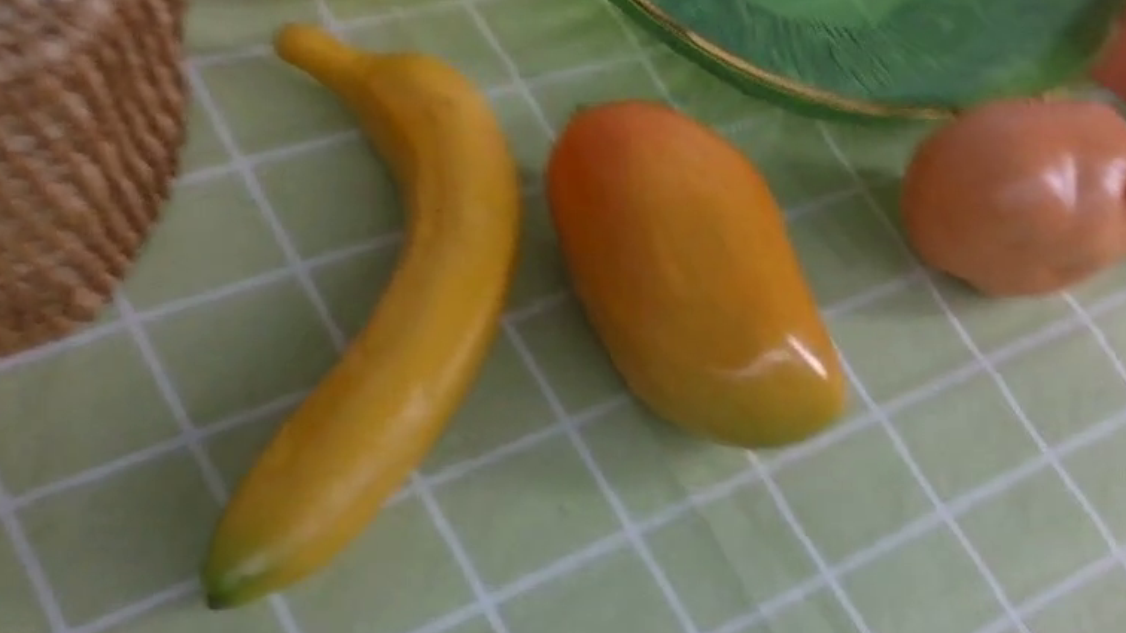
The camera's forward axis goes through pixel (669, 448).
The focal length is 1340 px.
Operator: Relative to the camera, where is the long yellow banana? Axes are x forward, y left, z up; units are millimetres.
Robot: 351, 79, 7
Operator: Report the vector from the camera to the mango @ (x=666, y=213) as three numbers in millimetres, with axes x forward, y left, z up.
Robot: 380, 2, 67
